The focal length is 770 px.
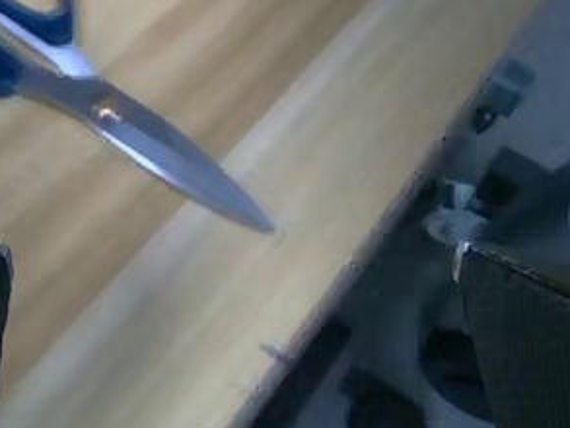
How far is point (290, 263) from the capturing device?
0.801 feet

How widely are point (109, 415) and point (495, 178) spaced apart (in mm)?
793

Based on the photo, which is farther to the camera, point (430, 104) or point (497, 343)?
point (430, 104)

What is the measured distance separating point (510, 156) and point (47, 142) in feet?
2.55

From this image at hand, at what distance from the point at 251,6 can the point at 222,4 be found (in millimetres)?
11

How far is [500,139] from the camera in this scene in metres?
1.19

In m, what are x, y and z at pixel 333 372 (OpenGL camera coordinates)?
(0.055, -0.191, -0.953)

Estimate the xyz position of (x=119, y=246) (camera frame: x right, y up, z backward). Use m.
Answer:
(-0.052, -0.010, -0.236)

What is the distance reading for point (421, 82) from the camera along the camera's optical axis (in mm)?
292

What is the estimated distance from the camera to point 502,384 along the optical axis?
10.0 cm

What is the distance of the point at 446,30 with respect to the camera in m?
0.31

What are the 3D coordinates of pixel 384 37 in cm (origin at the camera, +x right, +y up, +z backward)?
(3.6, 6.7, -30.1)

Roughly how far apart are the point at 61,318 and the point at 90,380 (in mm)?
21

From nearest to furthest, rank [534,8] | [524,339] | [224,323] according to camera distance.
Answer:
[524,339] < [224,323] < [534,8]

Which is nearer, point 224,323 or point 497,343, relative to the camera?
point 497,343

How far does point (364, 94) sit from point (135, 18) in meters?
0.09

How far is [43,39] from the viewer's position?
0.27 meters

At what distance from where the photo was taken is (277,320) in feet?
0.77

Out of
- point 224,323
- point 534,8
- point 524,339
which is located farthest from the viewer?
point 534,8

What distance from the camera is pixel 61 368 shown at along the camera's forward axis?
21.3 cm

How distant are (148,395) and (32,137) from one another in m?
0.10

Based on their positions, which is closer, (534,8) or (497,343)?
(497,343)

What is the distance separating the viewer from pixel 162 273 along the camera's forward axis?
23.4 centimetres
